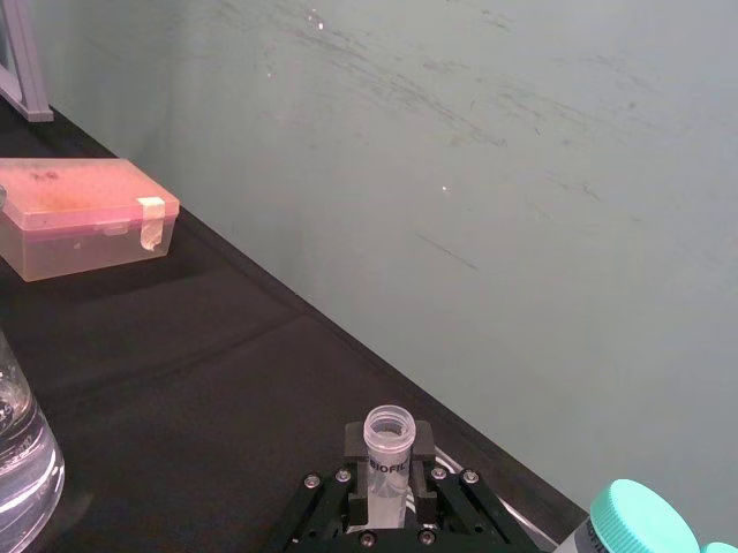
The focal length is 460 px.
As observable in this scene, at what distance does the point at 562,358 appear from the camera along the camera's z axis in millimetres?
670

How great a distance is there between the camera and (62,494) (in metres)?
0.216

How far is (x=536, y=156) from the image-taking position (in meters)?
0.615

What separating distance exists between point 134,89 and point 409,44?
2.211 feet

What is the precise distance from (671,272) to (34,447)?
0.648 m

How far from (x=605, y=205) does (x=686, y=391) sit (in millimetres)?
267

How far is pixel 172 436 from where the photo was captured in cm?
26.3

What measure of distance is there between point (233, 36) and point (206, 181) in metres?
0.289

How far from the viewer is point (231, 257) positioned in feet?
1.423

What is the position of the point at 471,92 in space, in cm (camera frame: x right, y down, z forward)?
(14.7, -26.1, 63.9)

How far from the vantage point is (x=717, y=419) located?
0.581m

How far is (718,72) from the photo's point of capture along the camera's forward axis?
49.4cm

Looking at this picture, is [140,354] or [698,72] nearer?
[140,354]

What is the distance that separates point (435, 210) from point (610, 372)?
0.346 metres

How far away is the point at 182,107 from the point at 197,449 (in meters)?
0.857

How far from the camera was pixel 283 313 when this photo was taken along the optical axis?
1.292ft

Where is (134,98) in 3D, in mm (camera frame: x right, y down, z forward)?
(-522, -401, 1009)

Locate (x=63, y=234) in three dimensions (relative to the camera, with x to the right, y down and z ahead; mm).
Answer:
(-210, -30, 311)

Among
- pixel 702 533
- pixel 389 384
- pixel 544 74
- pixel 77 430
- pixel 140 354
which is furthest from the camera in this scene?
pixel 702 533

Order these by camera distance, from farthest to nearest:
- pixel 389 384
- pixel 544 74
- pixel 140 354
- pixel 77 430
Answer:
pixel 544 74 > pixel 389 384 > pixel 140 354 > pixel 77 430

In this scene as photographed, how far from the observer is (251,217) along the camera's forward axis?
0.918m

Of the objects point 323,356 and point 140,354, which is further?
point 323,356

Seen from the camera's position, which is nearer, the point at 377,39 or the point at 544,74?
the point at 544,74
